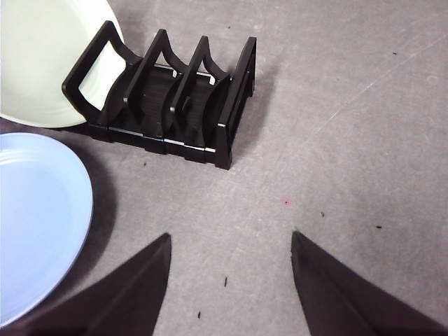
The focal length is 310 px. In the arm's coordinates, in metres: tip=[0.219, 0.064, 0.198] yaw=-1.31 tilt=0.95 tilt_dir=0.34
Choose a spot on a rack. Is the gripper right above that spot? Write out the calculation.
Rack: pixel (175, 108)
Spot straight below the gripper: (248, 314)
Gap right in the image ≈ -0.060 m
Gap up in the image ≈ 0.159 m
Image right, in the arm's axes = (cos(yaw), sin(yaw)) = (cos(-1.31), sin(-1.31)) = (0.258, -0.966)
Image up, in the arm's axes = (-sin(yaw), cos(yaw)) = (0.966, 0.258)
Move = gap right × image right + gap up × image up = -0.060 × (0.258, -0.966) + 0.159 × (0.966, 0.258) = (0.138, 0.099) m
New position = tip + move = (0.219, 0.064) + (0.138, 0.099) = (0.357, 0.163) m
Distance to move = √(0.138² + 0.099²) = 0.170 m
Lined up (within 0.02 m)? 0.170 ≥ 0.02, so no
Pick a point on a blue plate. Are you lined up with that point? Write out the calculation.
Blue plate: pixel (45, 187)
Spot straight below the gripper: (248, 314)
Gap right in the image ≈ -0.205 m
Gap up in the image ≈ 0.116 m
Image right, in the arm's axes = (cos(yaw), sin(yaw)) = (cos(-1.31), sin(-1.31)) = (0.258, -0.966)
Image up, in the arm's axes = (-sin(yaw), cos(yaw)) = (0.966, 0.258)
Move = gap right × image right + gap up × image up = -0.205 × (0.258, -0.966) + 0.116 × (0.966, 0.258) = (0.059, 0.228) m
New position = tip + move = (0.219, 0.064) + (0.059, 0.228) = (0.278, 0.292) m
Distance to move = √(0.059² + 0.228²) = 0.236 m
Lined up (within 0.02 m)? 0.236 ≥ 0.02, so no
